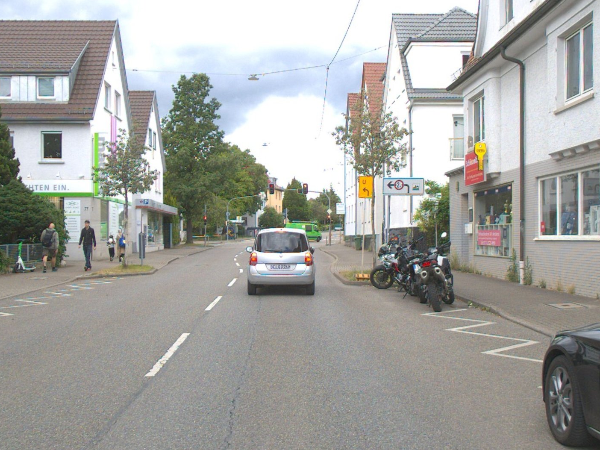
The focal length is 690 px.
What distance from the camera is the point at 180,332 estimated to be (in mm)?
10404

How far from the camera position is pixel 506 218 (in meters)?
20.4

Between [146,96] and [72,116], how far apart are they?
60.0 feet

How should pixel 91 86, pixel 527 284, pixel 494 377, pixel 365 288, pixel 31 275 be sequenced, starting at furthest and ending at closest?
pixel 91 86 → pixel 31 275 → pixel 365 288 → pixel 527 284 → pixel 494 377

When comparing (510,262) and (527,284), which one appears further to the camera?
(510,262)

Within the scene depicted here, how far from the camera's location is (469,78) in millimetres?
22026

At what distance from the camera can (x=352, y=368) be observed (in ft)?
26.0

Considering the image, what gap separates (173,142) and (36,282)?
52.5 meters

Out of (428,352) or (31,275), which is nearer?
(428,352)

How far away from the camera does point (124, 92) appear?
41539 millimetres

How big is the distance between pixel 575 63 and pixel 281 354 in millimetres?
10812

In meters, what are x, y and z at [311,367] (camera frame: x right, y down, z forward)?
(0.13, 1.55, 7.85)

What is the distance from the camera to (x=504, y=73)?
20.2 metres

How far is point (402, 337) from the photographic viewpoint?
1018 cm

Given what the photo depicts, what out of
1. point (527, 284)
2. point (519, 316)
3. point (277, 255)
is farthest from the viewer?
point (527, 284)

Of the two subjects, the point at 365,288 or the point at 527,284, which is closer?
the point at 527,284

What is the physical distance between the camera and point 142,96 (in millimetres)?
51637

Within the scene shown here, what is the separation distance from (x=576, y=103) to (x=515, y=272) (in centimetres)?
545

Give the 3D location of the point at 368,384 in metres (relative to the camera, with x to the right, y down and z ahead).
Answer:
(0.70, 1.56, 7.07)

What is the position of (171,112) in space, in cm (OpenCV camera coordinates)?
(-1407, -1171, 7545)

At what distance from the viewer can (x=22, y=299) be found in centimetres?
1642

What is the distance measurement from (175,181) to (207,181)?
472cm

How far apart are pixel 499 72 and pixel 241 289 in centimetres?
974
